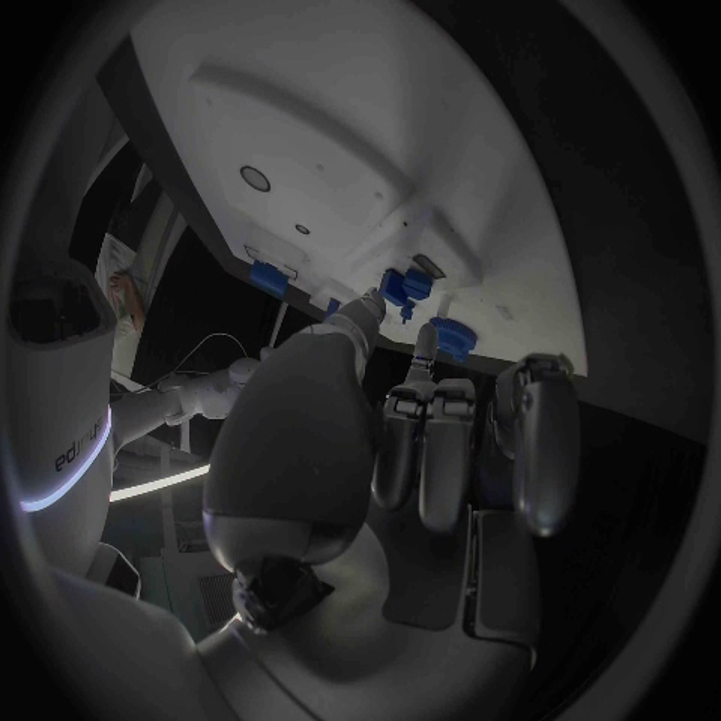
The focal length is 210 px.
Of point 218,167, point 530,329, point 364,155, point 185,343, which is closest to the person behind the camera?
point 364,155

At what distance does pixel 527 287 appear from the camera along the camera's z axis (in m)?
0.101

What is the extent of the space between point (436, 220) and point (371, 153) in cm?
4.3

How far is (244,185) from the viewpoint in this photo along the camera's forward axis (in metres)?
0.107

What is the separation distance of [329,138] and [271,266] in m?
0.247

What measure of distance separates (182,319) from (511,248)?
5.098 ft

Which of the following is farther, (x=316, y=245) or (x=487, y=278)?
(x=316, y=245)

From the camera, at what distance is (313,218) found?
0.126 metres

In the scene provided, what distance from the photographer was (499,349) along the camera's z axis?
0.700 feet

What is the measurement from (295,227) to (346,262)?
62 millimetres

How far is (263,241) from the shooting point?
0.622 ft

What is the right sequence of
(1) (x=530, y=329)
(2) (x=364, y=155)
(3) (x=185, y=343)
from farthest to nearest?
(3) (x=185, y=343) → (1) (x=530, y=329) → (2) (x=364, y=155)

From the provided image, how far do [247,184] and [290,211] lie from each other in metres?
0.036

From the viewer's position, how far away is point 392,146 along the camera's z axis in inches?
2.65

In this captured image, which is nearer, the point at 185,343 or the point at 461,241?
the point at 461,241

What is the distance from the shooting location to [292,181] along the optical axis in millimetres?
95

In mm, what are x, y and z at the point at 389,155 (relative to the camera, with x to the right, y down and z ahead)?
(12, -74, 72)

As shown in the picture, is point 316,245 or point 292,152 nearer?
point 292,152

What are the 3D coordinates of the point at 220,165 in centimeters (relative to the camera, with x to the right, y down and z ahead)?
(-9.7, -10.6, 9.2)

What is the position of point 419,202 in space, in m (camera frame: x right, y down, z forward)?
(0.029, -0.066, 0.090)

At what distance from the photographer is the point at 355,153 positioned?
0.070 metres

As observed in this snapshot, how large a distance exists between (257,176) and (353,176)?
2.67 inches

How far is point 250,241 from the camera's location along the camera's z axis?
18.4cm
